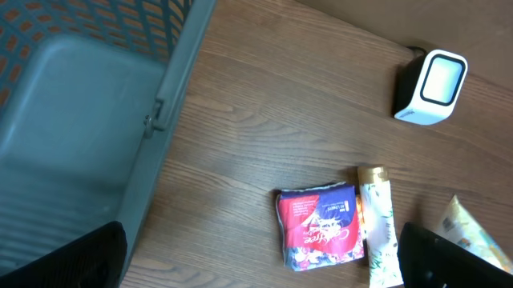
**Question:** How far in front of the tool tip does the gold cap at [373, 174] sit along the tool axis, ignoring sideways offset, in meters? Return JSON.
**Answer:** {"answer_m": 0.303}

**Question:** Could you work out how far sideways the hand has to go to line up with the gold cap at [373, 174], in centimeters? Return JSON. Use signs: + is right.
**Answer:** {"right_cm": 19.6}

